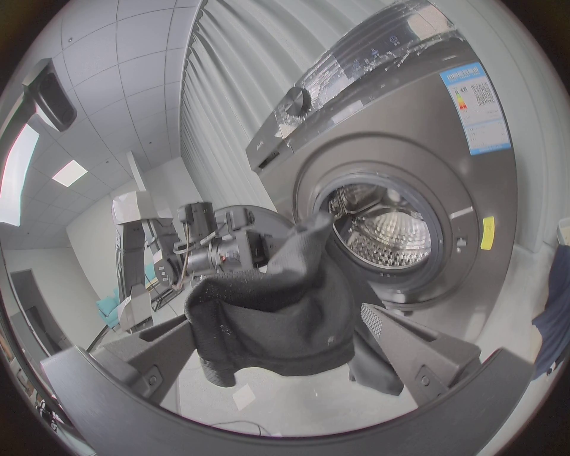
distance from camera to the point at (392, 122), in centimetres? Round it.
Its depth is about 17 centimetres.
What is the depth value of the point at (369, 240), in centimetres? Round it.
60 centimetres, roughly.
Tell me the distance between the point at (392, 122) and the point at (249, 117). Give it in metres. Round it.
Best guess: 1.25 metres.
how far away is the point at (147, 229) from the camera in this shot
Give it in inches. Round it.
Roughly 9 inches.
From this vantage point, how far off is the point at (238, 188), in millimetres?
About 1879 millimetres from the camera.
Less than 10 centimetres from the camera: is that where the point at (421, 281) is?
no
